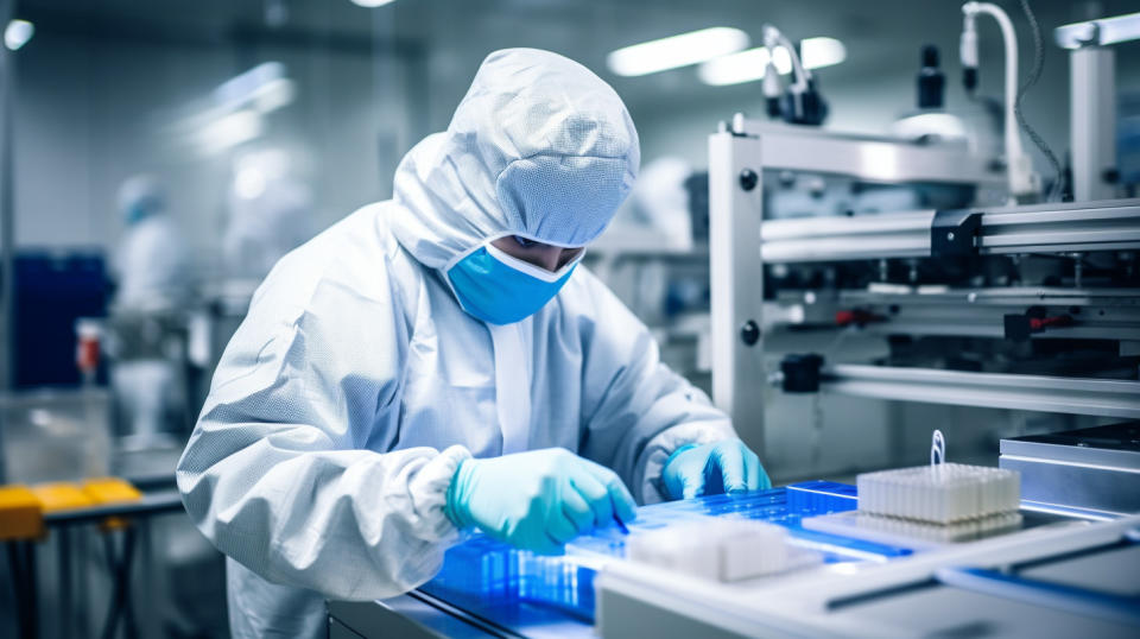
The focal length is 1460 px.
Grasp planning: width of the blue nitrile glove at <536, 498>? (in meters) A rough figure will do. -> 0.1 metres.
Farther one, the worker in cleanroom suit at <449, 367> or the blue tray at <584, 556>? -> The worker in cleanroom suit.
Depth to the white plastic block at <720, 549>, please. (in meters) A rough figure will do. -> 1.3 metres.
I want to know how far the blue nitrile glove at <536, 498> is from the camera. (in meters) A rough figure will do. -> 1.5 metres.
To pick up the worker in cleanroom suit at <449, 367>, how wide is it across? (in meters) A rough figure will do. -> 0.5 metres.
